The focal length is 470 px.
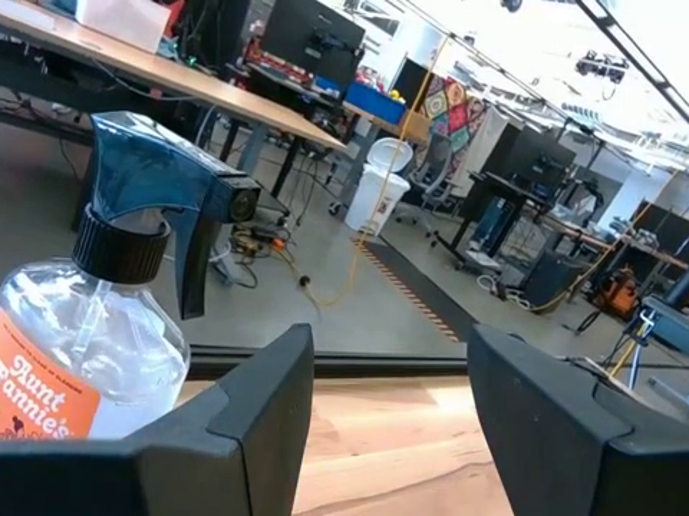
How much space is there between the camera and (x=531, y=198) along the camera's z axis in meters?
4.572

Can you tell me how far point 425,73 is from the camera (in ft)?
14.491

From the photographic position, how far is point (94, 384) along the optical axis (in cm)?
17.2

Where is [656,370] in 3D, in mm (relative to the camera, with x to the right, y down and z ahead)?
(2722, 983, 3980)

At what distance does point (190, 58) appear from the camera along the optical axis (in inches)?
99.82

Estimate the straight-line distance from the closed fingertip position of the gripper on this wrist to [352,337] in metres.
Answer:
2.447

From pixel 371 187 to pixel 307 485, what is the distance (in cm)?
410.2

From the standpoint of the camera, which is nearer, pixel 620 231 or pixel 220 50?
pixel 220 50

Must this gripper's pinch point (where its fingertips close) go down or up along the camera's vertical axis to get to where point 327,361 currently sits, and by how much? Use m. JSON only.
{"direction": "down", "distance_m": 0.088}

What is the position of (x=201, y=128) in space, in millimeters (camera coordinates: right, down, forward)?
(-728, -661, 2380)

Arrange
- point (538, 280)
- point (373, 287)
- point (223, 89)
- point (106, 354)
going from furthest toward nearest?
point (538, 280)
point (373, 287)
point (223, 89)
point (106, 354)

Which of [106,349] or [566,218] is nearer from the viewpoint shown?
[106,349]

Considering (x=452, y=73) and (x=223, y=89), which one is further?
(x=452, y=73)

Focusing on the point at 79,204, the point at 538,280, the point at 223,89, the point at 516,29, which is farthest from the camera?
the point at 516,29

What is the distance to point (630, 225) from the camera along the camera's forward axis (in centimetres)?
512.8

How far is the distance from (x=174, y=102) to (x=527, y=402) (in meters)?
2.442

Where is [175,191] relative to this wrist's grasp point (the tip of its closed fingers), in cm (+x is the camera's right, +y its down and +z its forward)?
(-6.8, -4.3, 4.8)

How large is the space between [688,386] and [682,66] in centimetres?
314.1

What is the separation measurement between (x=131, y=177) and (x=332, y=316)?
2518 millimetres

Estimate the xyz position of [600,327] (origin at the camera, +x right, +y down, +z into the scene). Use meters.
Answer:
(2.802, 0.762, 5.021)

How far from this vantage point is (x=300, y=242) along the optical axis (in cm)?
347.9

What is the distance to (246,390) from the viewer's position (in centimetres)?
7.2

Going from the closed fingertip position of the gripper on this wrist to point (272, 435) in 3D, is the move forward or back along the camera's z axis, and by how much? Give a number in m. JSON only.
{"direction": "back", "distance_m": 0.038}

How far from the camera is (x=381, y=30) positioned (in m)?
4.553

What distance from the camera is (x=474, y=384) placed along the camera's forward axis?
3.98 inches

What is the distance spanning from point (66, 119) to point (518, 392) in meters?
3.026

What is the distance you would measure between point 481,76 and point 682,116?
2114mm
